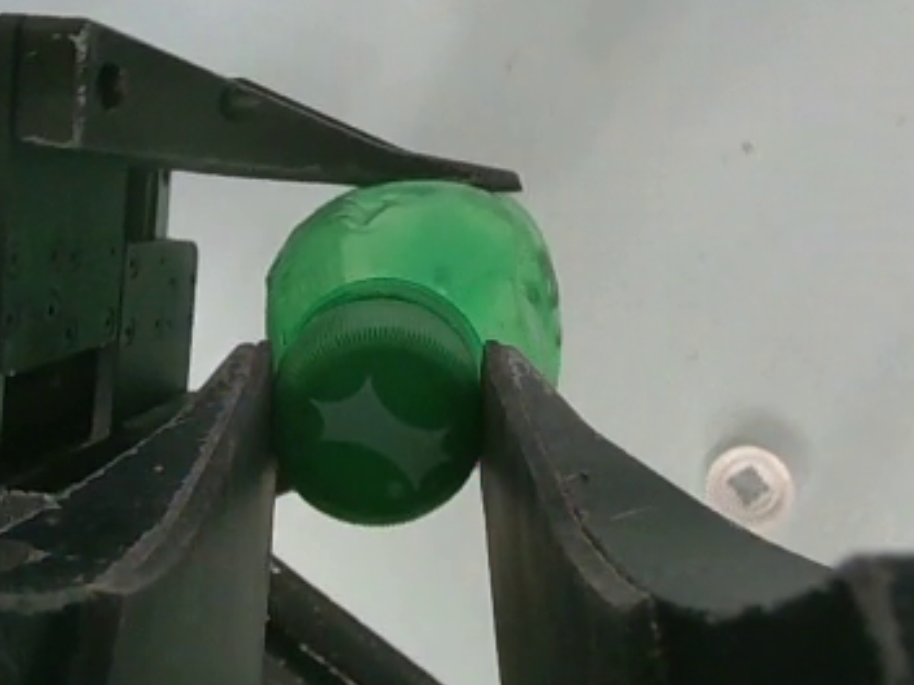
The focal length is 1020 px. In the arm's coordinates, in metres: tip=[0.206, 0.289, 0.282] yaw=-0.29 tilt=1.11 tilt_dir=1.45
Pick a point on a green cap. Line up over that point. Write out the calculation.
Green cap: pixel (380, 374)
Spot straight below the gripper: (379, 372)
Offset right in the picture: about 0.005 m
Offset up in the picture: about -0.002 m
Picture right, in the arm's axes = (cos(yaw), sin(yaw)) = (cos(-0.29), sin(-0.29)) = (0.958, -0.286)
Picture up, in the arm's axes = (-sin(yaw), cos(yaw)) = (0.286, 0.958)
Move = offset right * picture right + offset up * picture up = 0.005 * (0.958, -0.286) + (-0.002) * (0.286, 0.958) = (0.004, -0.003) m
Target = tip + move = (0.206, 0.289) + (0.004, -0.003) = (0.210, 0.286) m
Distance to move = sqrt(0.004^2 + (-0.003)^2) = 0.005 m
Lined up before the move (within 0.02 m)? 0.005 < 0.02, so yes
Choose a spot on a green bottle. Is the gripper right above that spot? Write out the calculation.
Green bottle: pixel (395, 284)
Spot straight below the gripper: (379, 372)
Offset right in the picture: about 0.004 m
Offset up in the picture: about 0.013 m
Picture right, in the arm's axes = (cos(yaw), sin(yaw)) = (cos(-0.29), sin(-0.29)) = (0.958, -0.286)
Picture up, in the arm's axes = (-sin(yaw), cos(yaw)) = (0.286, 0.958)
Move = offset right * picture right + offset up * picture up = 0.004 * (0.958, -0.286) + 0.013 * (0.286, 0.958) = (0.008, 0.011) m
Target = tip + move = (0.206, 0.289) + (0.008, 0.011) = (0.214, 0.300) m
Distance to move = sqrt(0.008^2 + 0.011^2) = 0.014 m
Lined up (within 0.02 m)? 0.014 < 0.02, so yes
